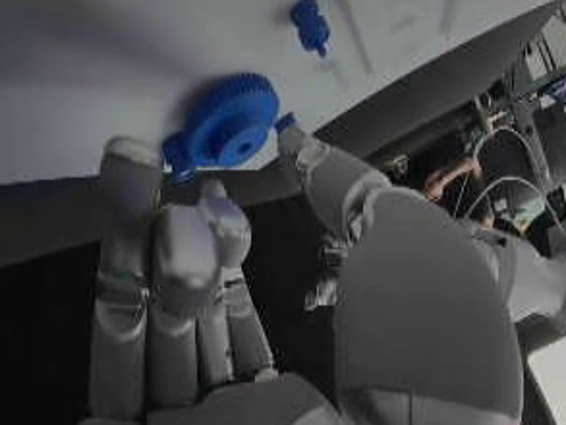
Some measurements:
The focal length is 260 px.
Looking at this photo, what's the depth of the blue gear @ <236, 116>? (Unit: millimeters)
Around 135 mm.
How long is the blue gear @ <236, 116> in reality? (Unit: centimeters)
I'd put the blue gear @ <236, 116> at 7.5 cm.
